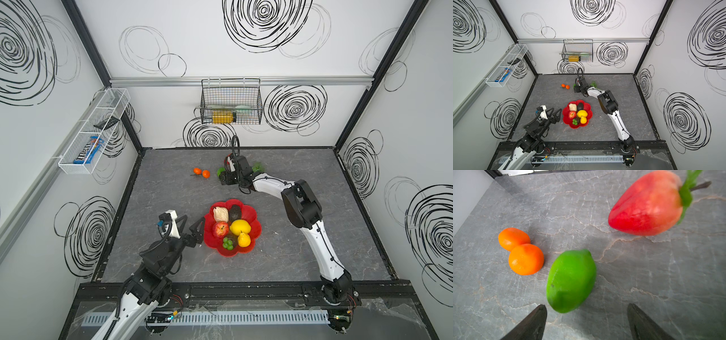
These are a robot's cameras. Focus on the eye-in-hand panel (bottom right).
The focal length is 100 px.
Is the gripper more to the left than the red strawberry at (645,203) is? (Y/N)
Y
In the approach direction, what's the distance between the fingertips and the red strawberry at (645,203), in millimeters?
34 millimeters from the fingertips.
